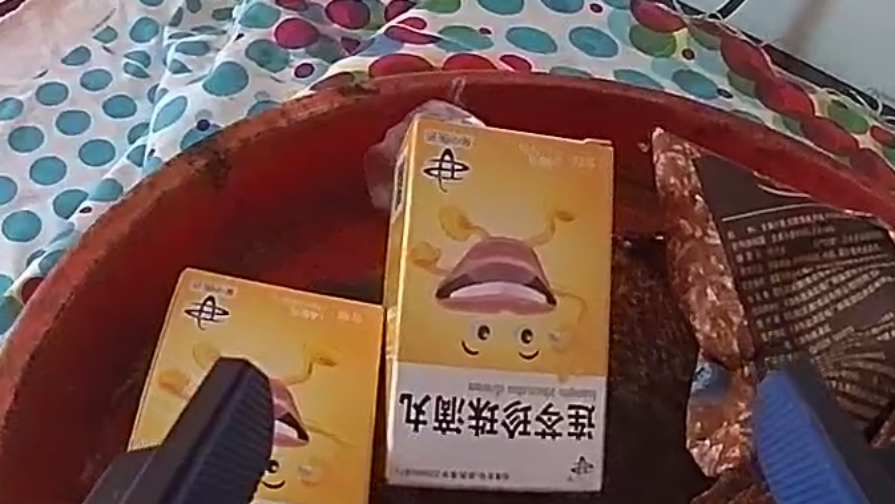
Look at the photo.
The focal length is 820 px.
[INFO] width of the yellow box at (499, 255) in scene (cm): 5.2
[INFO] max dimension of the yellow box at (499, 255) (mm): 85
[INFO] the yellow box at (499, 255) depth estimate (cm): 18.8
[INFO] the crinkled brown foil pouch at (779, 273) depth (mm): 209
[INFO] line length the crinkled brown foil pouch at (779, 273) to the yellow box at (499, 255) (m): 0.078
